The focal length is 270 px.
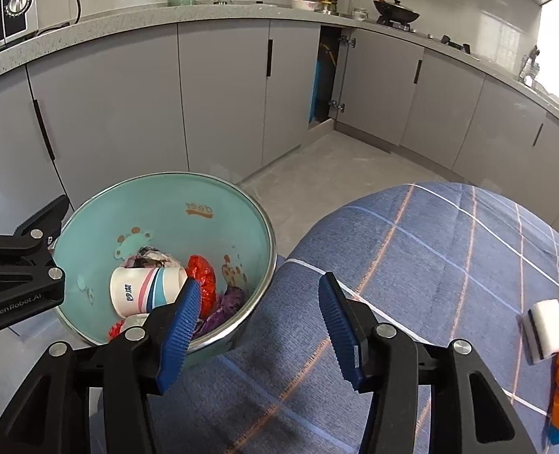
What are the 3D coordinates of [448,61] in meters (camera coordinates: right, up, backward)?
(0.950, 0.874, -1.082)

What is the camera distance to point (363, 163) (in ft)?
4.975

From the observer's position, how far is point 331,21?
3.373 feet

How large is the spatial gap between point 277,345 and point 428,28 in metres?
2.192

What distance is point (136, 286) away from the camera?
28.1 centimetres

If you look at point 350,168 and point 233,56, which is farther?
point 350,168

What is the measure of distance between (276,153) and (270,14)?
0.667 meters

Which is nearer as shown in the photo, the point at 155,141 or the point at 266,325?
the point at 266,325

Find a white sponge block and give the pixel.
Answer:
(546, 331)

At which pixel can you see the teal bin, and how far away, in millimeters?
(168, 209), 327 millimeters

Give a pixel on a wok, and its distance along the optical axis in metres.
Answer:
(396,14), 1.195 metres

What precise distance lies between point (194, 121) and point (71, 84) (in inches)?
16.12

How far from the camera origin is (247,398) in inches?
5.04

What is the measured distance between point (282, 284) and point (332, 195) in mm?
1128

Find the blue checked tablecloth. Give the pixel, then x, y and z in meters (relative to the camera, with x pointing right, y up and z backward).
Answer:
(438,276), at (0.140, -0.045, -0.210)

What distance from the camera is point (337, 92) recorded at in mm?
1605

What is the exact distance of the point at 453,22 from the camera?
1.214 m

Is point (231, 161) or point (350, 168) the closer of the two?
point (231, 161)

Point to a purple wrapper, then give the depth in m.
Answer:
(230, 303), 0.329 m

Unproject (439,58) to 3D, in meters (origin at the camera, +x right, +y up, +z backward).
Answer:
(0.906, 0.896, -1.103)

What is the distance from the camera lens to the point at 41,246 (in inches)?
3.79

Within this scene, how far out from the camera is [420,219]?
0.258m

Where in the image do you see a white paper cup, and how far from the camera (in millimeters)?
(148, 289), 282 millimeters
